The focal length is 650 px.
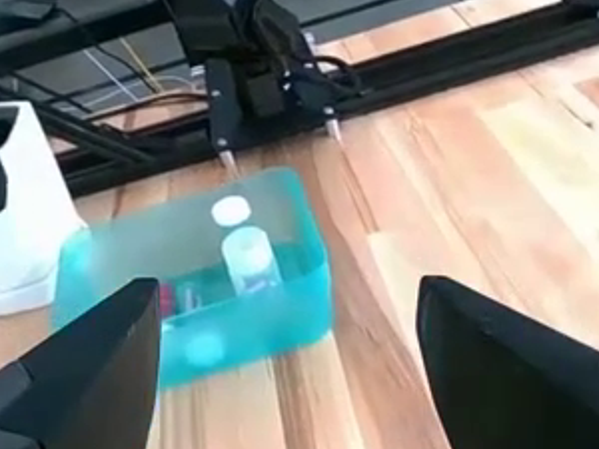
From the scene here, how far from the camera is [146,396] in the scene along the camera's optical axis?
9.3 cm

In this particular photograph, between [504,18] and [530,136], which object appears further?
[504,18]

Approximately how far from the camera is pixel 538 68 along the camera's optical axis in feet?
2.057

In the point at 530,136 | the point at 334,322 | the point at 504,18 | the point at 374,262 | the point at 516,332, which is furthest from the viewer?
the point at 504,18

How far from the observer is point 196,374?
430 mm

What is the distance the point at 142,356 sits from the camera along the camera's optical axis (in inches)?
3.57

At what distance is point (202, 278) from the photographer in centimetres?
49.4

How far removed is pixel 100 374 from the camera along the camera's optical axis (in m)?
0.072

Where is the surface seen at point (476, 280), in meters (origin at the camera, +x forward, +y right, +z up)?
(0.448, 0.116, -0.037)

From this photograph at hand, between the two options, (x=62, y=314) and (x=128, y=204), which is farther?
(x=128, y=204)

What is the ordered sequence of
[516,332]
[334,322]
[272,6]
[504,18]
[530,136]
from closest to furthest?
[516,332] < [334,322] < [530,136] < [272,6] < [504,18]

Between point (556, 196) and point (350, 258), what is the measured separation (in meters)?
0.156

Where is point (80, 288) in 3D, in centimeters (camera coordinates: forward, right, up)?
(45.8, -15.9, -4.6)

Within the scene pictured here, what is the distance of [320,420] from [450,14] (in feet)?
1.731

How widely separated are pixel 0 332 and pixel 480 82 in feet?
1.601

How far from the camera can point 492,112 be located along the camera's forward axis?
0.590 m

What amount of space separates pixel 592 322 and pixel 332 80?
0.348m

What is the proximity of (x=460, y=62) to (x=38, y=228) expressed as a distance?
0.422 meters

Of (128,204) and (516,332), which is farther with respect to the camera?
(128,204)

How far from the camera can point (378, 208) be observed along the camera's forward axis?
0.526 m

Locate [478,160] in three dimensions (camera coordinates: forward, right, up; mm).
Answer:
(543, 144, 53)

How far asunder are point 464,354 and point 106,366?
0.048 m

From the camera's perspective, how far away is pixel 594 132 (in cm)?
53.7
